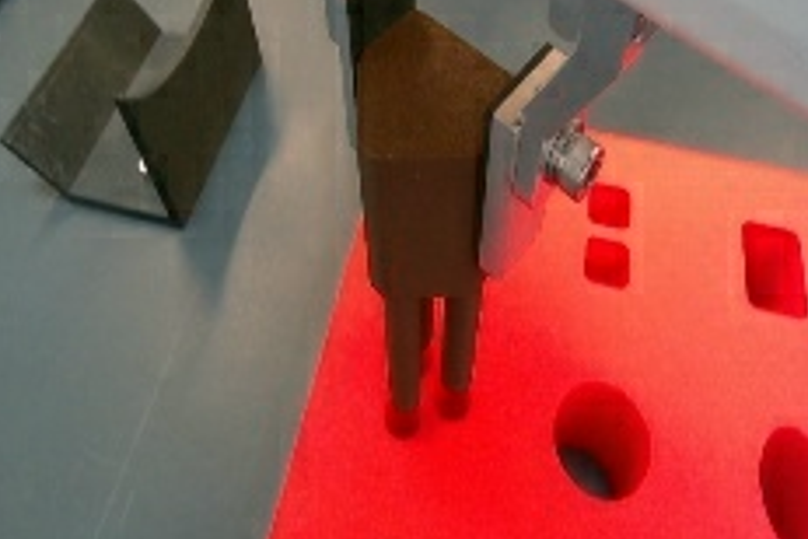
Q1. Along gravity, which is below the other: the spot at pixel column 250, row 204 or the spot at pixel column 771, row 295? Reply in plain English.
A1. The spot at pixel column 250, row 204 is lower.

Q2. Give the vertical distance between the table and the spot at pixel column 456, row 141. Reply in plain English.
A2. It's 15.4 cm up.

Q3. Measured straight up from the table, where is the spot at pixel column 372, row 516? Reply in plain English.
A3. It's 4.9 cm up.

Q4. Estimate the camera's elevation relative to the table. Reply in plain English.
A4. It's 24.3 cm up.

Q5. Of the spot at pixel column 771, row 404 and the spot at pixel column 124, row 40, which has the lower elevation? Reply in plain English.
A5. It's the spot at pixel column 124, row 40.

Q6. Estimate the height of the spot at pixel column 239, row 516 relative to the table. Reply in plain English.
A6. It's 0.0 cm up.

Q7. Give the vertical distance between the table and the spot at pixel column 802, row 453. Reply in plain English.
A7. Its height is 4.2 cm.

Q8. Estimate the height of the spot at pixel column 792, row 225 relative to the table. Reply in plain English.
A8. Its height is 4.8 cm.

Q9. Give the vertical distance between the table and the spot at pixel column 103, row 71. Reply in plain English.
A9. Its height is 1.8 cm.

